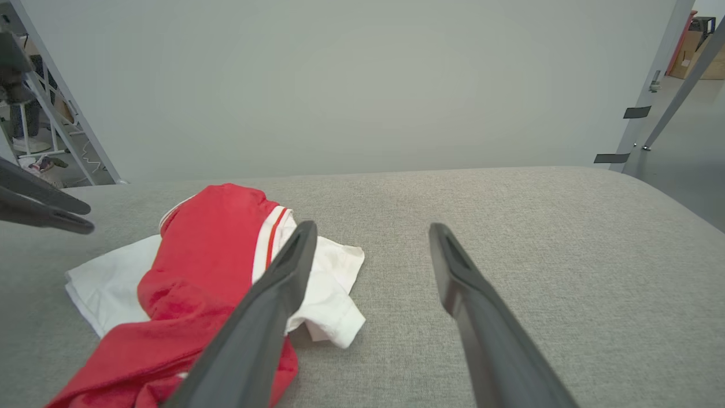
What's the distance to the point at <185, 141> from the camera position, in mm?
652 mm
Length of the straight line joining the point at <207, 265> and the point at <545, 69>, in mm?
583 mm
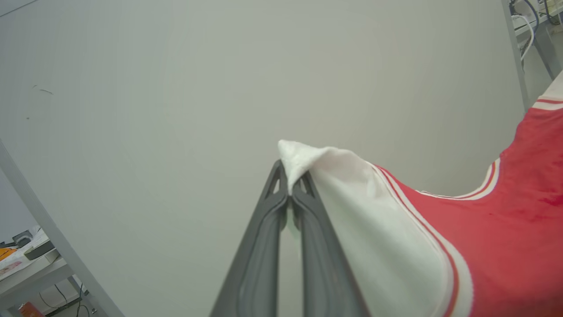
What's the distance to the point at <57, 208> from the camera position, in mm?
391 mm
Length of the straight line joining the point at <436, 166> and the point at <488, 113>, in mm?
190 mm
